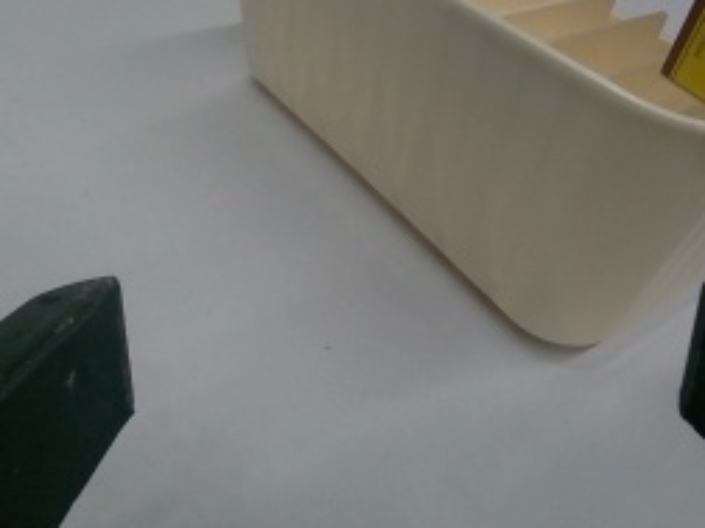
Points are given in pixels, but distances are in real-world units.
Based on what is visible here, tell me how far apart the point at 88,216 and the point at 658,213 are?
21.8 cm

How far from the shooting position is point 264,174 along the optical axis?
0.30 m

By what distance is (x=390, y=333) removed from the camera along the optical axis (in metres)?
0.24

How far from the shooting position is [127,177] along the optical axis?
280mm

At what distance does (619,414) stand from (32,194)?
0.841ft

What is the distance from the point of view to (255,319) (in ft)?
0.76

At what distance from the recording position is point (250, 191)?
11.26 inches

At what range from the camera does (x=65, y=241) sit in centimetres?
24.4

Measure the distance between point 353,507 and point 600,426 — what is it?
0.323 feet

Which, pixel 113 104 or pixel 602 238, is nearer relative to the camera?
pixel 602 238

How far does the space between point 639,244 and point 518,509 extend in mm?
94

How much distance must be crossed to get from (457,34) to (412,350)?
0.12 m

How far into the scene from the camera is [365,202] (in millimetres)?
291

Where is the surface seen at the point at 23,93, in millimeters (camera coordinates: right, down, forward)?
(-170, -88, 312)

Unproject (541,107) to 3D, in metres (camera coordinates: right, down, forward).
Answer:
(0.059, -0.049, 0.191)

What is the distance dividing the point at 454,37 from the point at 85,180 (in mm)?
173

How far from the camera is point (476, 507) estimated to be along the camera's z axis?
0.19 m

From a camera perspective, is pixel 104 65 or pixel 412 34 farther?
pixel 104 65

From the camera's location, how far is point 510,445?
21.1 centimetres

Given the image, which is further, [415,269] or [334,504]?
[415,269]

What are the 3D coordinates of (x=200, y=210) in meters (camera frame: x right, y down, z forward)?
(-0.068, -0.024, 0.272)
